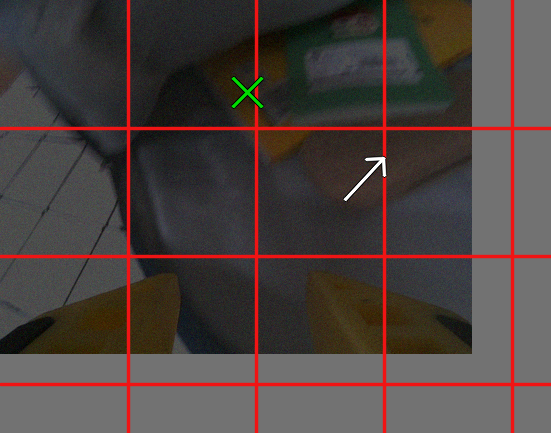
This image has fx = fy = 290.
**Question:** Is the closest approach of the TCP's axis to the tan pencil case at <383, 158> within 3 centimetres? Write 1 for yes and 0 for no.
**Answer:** 0

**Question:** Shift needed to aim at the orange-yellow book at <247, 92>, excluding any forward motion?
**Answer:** Right by 0.6 centimetres and up by 3.5 centimetres.

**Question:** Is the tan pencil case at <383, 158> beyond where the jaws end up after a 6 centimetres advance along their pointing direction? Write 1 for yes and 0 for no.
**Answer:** 1

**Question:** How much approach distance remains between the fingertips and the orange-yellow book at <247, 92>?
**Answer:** 14.9 centimetres.

